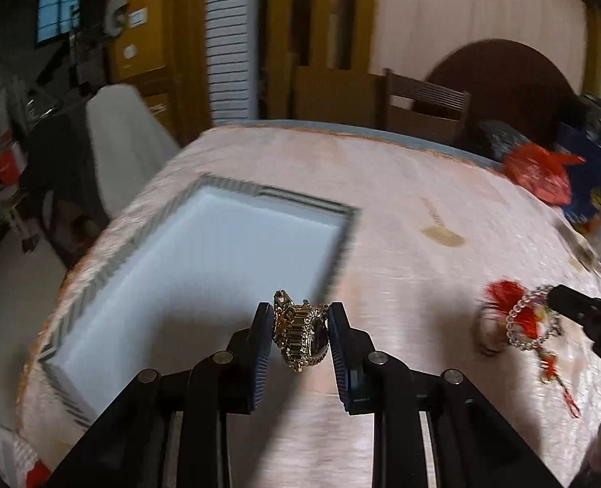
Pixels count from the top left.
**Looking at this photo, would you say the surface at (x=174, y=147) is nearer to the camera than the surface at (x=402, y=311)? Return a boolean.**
False

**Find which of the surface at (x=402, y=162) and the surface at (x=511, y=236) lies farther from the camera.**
The surface at (x=402, y=162).

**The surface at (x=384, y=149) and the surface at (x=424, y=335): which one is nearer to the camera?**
The surface at (x=424, y=335).

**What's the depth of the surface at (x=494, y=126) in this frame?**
66.2 centimetres.

